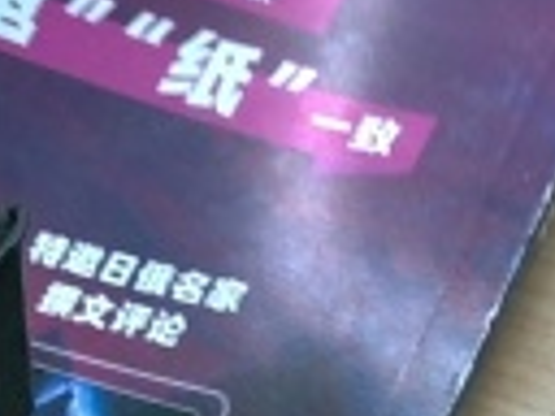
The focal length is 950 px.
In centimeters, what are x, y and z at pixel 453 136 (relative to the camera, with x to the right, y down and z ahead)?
(2.6, -1.1, 14.2)

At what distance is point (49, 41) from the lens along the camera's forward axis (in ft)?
0.465

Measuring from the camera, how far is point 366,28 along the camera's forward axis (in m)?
0.150

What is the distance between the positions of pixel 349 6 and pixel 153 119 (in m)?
0.036

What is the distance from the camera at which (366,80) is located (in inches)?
5.79

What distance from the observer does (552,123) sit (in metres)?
0.140

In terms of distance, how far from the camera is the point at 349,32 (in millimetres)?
149

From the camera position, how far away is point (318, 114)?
0.145m

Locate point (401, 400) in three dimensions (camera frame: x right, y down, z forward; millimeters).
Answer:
(16, 25, 123)

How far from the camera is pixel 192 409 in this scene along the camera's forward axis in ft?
0.410

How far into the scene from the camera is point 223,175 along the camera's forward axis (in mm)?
141

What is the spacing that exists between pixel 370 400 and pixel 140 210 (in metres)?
0.043

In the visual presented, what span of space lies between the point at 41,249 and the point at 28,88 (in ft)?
0.081

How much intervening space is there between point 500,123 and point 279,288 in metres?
0.042

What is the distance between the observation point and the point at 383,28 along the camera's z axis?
150 mm

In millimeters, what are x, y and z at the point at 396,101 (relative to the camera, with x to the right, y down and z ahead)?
(18, -16, 146)

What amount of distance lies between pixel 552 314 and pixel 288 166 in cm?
4.4
